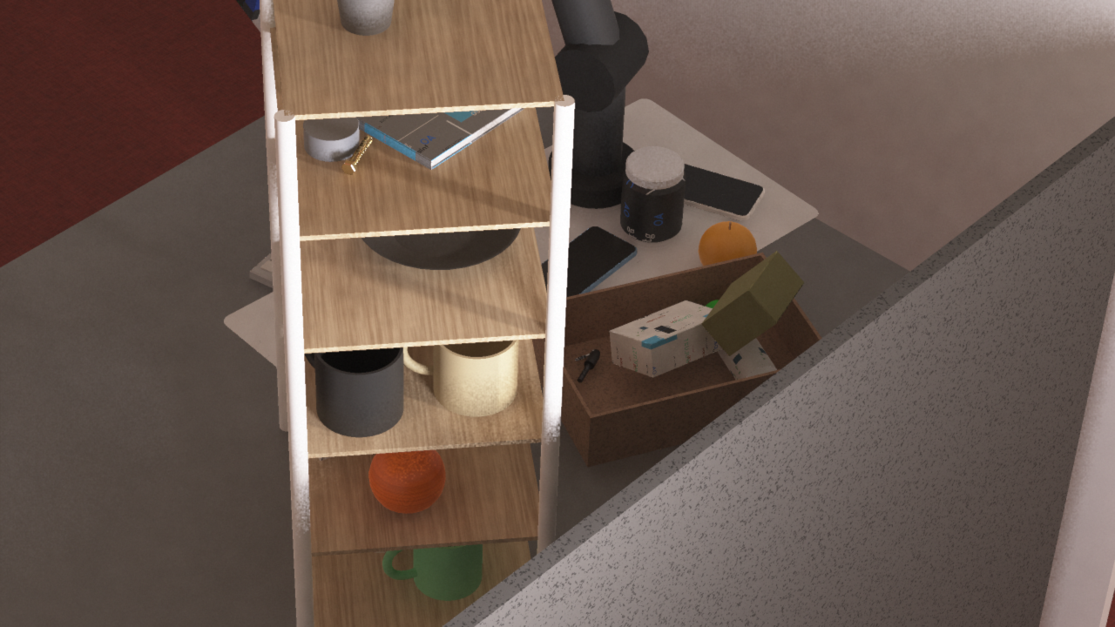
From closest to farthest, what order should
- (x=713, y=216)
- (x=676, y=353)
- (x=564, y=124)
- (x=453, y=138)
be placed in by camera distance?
(x=564, y=124)
(x=453, y=138)
(x=676, y=353)
(x=713, y=216)

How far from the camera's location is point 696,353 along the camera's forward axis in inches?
123.49

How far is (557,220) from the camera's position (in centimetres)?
250.9

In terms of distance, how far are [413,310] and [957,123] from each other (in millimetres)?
1065

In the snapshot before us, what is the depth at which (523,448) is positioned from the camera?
9.462ft

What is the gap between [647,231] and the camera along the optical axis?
11.010 feet

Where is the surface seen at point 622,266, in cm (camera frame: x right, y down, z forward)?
(7.9, -5.8, 333.6)

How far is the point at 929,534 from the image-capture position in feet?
10.099

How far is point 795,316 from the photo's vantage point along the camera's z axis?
318.4 cm

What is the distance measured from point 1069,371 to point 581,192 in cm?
64.5

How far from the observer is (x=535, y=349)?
10.373ft

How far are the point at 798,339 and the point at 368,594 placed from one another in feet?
2.032

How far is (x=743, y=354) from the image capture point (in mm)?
3151

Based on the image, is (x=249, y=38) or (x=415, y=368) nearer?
(x=415, y=368)

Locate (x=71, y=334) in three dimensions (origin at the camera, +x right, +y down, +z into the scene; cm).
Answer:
(-56.8, 2.5, 321.2)

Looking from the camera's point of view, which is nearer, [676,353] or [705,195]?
[676,353]

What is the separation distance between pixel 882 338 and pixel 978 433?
36.1 centimetres
